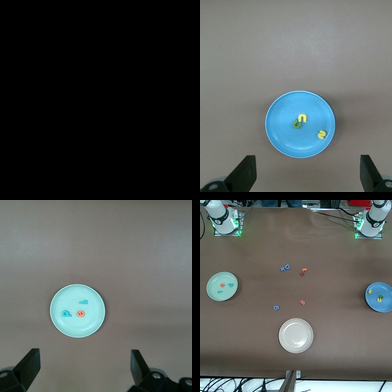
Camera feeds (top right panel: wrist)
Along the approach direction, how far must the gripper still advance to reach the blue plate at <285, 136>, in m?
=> The blue plate at <285, 136> is 0.353m ahead.
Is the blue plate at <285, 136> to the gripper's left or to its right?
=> From what I can see, left.
